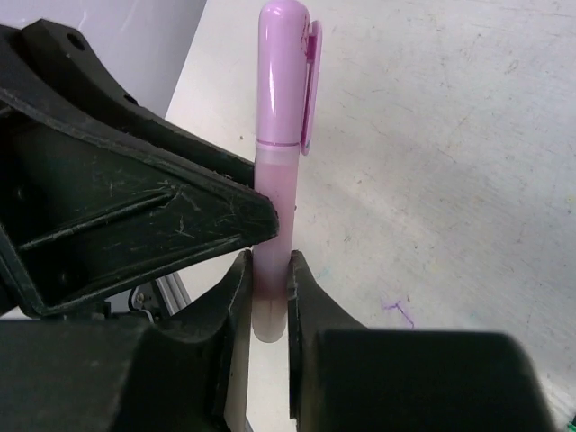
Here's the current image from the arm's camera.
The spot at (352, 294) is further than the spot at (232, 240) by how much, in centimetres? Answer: The depth of the spot at (352, 294) exceeds that of the spot at (232, 240) by 14.9 cm.
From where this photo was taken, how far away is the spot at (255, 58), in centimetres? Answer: The camera depth at the spot at (255, 58) is 41.1 cm.
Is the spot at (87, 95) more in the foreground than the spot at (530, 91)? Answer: Yep.
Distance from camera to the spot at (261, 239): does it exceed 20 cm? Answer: Nope.
